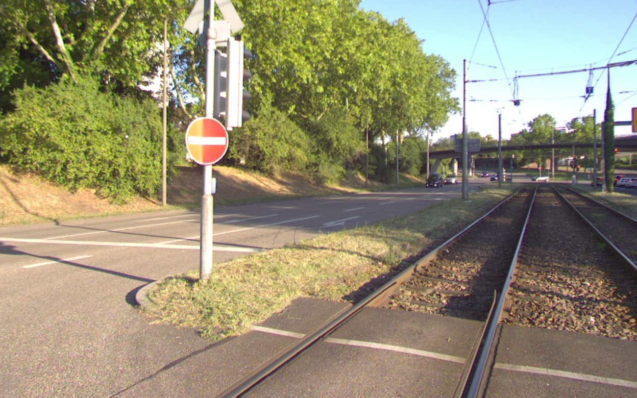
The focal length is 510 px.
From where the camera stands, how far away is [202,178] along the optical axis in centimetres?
3470

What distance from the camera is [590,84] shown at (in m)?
25.8

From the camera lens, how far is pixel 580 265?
32.1ft

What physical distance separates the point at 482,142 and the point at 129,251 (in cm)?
2369

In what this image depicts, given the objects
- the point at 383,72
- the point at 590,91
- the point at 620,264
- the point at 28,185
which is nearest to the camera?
the point at 620,264

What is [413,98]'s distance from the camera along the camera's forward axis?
65.3 m

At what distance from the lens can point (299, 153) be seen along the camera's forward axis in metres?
41.8

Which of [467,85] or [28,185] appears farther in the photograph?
[467,85]

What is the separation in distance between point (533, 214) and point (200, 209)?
1564 centimetres

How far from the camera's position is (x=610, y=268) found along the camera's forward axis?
9.56 meters

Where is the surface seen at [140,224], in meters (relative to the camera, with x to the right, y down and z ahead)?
(-6.32, 0.88, 17.82)

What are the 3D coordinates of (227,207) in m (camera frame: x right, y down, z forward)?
(-5.12, 0.43, 28.32)

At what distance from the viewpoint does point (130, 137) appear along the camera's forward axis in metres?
24.9

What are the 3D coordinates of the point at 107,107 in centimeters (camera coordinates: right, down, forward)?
(-1148, -483, 2690)

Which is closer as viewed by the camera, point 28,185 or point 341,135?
point 28,185

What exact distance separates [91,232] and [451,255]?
34.2 feet

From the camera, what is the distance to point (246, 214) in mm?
22164

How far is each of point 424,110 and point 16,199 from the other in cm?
5956

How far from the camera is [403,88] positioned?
6323cm

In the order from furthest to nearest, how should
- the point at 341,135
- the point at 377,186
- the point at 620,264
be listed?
the point at 377,186 → the point at 341,135 → the point at 620,264

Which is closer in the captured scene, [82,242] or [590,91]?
[82,242]

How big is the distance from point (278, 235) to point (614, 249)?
25.7ft

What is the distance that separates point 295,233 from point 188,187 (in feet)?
64.2
